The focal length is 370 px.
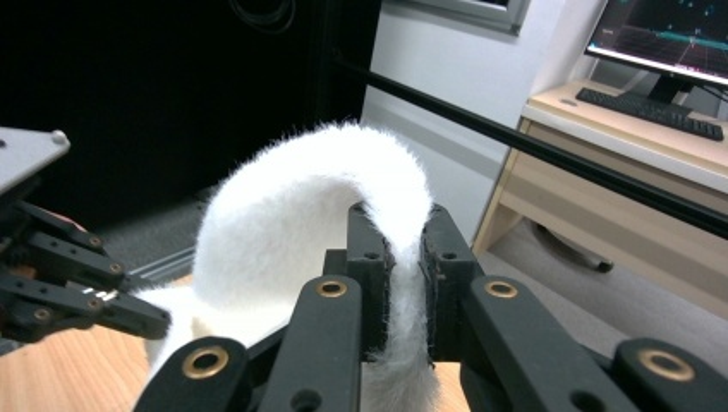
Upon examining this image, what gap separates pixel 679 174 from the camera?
1016mm

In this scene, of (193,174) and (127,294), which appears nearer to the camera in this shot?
(127,294)

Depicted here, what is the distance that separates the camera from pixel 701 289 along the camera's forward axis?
1110 mm

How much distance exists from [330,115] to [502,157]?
70.8cm

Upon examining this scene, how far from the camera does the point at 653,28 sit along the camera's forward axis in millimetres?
1272

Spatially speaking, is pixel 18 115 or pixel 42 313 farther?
pixel 18 115

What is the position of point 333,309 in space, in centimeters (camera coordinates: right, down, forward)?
(-0.5, 1.8, 6.4)

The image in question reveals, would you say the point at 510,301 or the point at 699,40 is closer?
the point at 510,301

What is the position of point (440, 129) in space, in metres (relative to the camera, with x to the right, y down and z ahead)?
(0.313, -0.309, 1.516)

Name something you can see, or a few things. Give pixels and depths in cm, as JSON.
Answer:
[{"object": "monitor", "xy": [670, 42], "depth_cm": 125.6}]

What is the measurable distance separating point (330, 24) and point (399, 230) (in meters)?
1.376

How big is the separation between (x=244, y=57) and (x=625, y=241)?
1.550m

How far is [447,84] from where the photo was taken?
1.396 meters

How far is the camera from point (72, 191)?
1.315m

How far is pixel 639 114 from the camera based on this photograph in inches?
47.93

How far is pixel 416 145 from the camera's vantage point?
1626 millimetres

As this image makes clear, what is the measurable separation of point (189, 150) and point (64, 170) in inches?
17.01

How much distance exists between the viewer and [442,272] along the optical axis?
7.7cm
